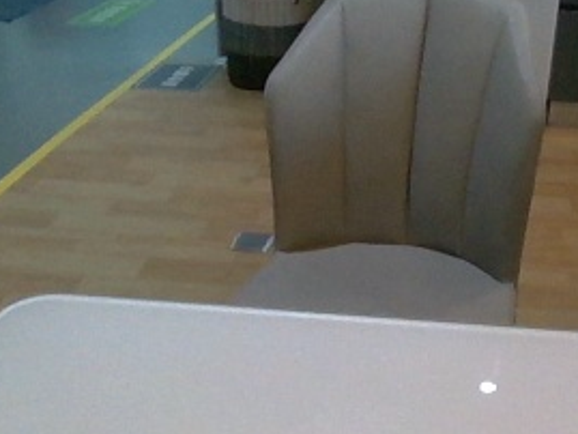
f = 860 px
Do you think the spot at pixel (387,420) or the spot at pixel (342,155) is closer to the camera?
The spot at pixel (387,420).
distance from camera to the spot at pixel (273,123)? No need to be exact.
5 ft.
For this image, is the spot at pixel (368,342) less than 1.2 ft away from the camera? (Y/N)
N.
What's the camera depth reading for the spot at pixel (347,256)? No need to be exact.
5 ft.
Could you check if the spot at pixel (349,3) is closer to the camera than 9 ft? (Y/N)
Y.
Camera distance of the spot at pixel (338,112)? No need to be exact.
5 ft.
